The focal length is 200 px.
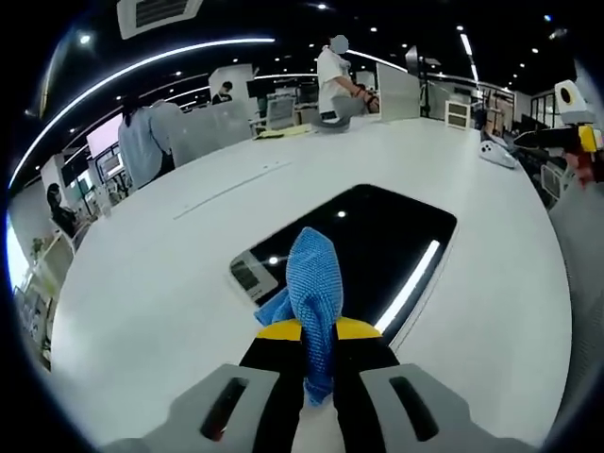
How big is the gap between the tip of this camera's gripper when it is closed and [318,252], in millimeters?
38

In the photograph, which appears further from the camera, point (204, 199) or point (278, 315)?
point (204, 199)

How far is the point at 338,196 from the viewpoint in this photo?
272mm

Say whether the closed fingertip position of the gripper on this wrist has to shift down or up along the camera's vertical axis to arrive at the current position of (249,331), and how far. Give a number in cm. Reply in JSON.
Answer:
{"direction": "down", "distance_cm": 2.7}

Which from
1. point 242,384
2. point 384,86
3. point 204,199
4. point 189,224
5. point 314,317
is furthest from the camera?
point 384,86

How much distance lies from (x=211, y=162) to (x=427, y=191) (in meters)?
0.672

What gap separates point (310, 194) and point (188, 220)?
21.3 cm

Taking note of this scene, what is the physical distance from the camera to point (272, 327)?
87mm

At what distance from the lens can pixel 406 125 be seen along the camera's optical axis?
33.16 inches

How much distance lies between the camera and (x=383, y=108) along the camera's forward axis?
3.021 ft

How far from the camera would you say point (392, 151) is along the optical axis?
0.458 m

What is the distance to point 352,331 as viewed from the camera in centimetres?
8.4

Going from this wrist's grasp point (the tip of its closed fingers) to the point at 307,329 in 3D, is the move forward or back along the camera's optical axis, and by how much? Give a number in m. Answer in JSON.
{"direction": "back", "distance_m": 0.033}

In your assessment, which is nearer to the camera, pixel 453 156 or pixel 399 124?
pixel 453 156

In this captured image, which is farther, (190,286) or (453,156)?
(453,156)

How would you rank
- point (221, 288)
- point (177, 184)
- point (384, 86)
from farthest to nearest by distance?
1. point (384, 86)
2. point (177, 184)
3. point (221, 288)

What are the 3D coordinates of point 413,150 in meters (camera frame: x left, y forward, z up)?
(-0.274, 0.461, 0.219)

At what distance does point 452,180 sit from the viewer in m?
0.301

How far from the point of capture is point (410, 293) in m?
0.139

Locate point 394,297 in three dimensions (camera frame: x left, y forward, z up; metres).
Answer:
(-0.063, 0.138, -0.051)

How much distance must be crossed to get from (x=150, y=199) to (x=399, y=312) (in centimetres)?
65.9

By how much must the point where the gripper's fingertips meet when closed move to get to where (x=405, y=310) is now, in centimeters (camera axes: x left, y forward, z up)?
(-7.0, 0.3, -0.8)

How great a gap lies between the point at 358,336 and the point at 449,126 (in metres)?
1.445

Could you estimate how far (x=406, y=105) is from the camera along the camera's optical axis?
108.7 centimetres

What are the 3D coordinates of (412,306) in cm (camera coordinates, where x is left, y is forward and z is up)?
(-7.5, 12.9, -5.7)

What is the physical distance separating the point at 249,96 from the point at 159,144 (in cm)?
261.5
